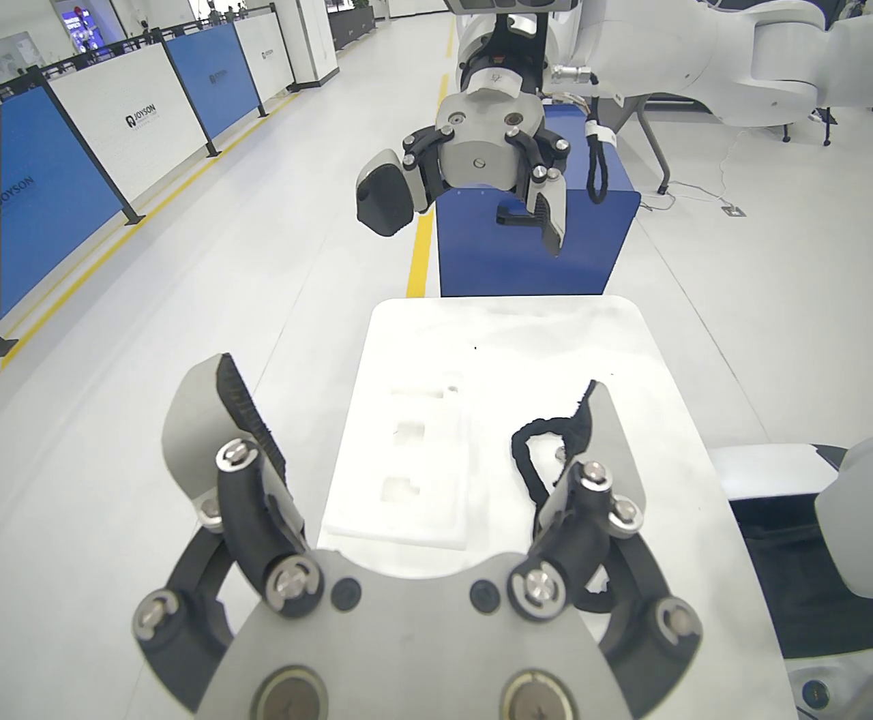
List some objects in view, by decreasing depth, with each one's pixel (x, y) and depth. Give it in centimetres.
1. white barrier panel: [262, 46]; 406.0 cm
2. blue barrier panel: [213, 69]; 340.9 cm
3. white barrier panel: [132, 109]; 266.9 cm

